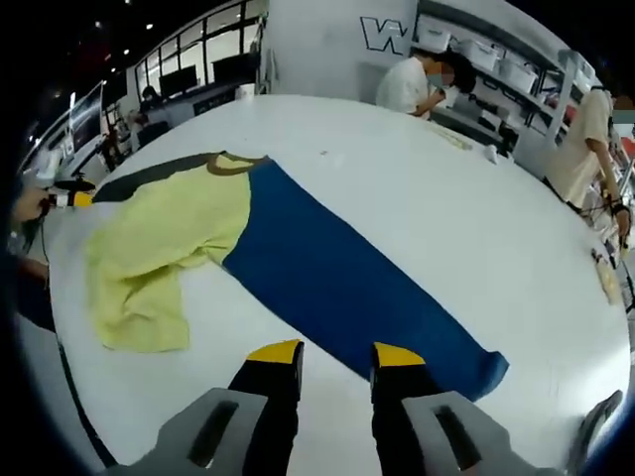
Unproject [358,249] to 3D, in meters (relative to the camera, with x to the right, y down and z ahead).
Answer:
(0.035, 0.002, 0.216)

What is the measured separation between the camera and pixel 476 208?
259 mm

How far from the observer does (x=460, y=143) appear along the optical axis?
1.397ft

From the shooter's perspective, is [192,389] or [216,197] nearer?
[192,389]

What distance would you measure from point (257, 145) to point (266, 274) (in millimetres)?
344

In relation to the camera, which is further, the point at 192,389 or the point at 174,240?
the point at 174,240

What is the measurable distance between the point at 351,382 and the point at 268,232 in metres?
0.177

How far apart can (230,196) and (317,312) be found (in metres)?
0.210

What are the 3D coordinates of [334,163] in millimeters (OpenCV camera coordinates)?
(17, -143, 336)

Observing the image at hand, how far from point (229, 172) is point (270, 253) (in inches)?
8.23

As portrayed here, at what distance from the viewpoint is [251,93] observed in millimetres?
861

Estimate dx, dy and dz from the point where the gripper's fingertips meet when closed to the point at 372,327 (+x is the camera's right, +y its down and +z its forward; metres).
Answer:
(0.029, 0.012, 0.037)

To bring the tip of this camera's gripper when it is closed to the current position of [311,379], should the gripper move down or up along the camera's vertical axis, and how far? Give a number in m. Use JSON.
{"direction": "down", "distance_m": 0.049}

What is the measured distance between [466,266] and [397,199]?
128mm

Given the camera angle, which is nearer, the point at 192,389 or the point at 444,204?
the point at 192,389

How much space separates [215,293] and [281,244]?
88 mm

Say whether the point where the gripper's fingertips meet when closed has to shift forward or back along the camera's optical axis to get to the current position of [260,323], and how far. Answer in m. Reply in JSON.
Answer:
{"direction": "forward", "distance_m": 0.045}

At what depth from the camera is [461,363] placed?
5.29 inches

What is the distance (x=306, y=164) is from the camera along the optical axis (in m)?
0.337

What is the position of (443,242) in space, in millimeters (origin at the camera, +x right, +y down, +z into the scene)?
(139, -6, 221)

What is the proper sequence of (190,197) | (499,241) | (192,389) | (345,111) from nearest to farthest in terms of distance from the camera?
(192,389) → (499,241) → (190,197) → (345,111)

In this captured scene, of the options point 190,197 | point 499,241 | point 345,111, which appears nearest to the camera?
point 499,241

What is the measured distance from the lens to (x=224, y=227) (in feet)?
0.785

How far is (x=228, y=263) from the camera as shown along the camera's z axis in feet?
0.683

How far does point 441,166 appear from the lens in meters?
0.334

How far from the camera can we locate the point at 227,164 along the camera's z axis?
13.76 inches

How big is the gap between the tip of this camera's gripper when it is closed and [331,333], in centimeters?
4.1
